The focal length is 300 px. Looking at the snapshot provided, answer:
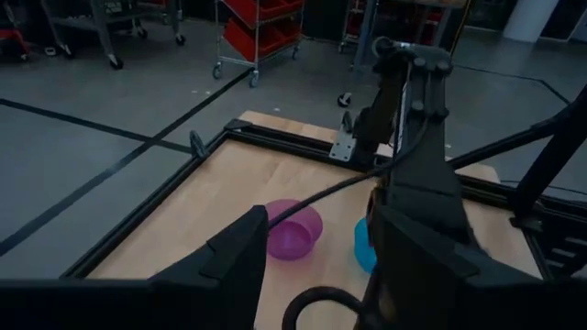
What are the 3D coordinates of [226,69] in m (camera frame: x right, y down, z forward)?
(-0.781, -1.112, 3.333)

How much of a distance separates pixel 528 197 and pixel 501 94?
3.65 m

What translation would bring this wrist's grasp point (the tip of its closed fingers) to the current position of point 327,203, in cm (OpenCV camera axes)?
(6.0, 5.7, 53.8)

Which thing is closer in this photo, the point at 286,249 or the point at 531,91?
the point at 286,249

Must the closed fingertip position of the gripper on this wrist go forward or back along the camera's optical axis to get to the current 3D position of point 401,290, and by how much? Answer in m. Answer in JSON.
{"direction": "back", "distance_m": 0.026}

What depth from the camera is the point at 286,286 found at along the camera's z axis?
0.47 m

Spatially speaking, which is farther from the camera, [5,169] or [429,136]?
[5,169]

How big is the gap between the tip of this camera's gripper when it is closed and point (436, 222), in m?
0.16

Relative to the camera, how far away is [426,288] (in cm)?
7.1

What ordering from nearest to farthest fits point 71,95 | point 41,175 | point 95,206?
point 95,206 < point 41,175 < point 71,95

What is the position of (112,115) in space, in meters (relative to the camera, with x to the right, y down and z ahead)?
(-1.443, -0.417, 2.319)

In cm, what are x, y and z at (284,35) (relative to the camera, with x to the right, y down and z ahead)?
(-12.4, -152.8, 340.6)

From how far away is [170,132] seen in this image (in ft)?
7.23

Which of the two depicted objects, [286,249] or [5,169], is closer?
[286,249]

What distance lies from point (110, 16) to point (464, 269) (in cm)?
407.0

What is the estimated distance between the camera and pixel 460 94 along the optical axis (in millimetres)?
3427

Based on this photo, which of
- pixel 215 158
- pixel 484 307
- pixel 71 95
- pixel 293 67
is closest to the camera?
pixel 484 307

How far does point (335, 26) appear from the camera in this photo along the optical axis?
4394mm

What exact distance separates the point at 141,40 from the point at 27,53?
1.21m

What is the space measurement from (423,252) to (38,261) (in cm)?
173.2

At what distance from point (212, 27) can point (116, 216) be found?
4087 millimetres

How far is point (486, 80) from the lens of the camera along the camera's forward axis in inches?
156.58

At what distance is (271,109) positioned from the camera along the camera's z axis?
2.64 meters

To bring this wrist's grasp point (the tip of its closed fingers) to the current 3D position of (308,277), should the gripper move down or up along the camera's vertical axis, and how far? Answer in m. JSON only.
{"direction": "down", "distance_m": 0.163}

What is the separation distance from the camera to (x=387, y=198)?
250mm

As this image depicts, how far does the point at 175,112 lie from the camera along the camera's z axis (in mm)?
2447
